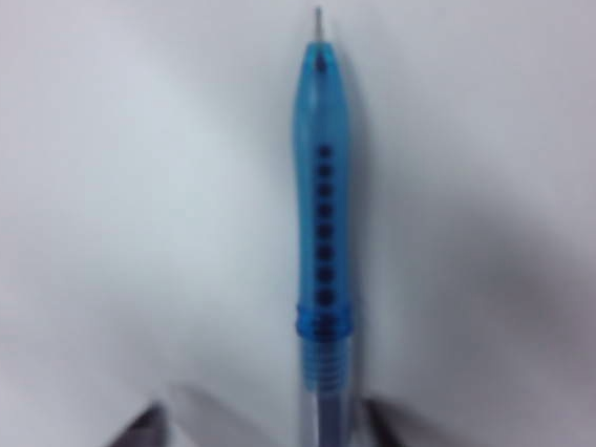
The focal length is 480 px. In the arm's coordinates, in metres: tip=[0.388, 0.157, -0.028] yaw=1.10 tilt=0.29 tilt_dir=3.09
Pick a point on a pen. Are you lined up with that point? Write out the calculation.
Pen: at (320, 109)
Going straight down, the gripper lands at: (277, 373)
Error right in the image ≈ 0.009 m
Error up in the image ≈ 0.059 m
Image right, in the arm's axes = (cos(yaw), sin(yaw)) = (cos(1.10), sin(1.10)) = (0.454, 0.891)
Image up, in the arm's axes = (-sin(yaw), cos(yaw)) = (-0.891, 0.454)
Move = error right × image right + error up × image up = 0.009 × (0.454, 0.891) + 0.059 × (-0.891, 0.454) = (-0.048, 0.035) m
Goal = tip + move = (0.388, 0.157) + (-0.048, 0.035) = (0.340, 0.192) m
Length of the move = √((-0.048)² + 0.035²) = 0.059 m
Lined up (within 0.02 m)? 0.059 ≥ 0.02, so no
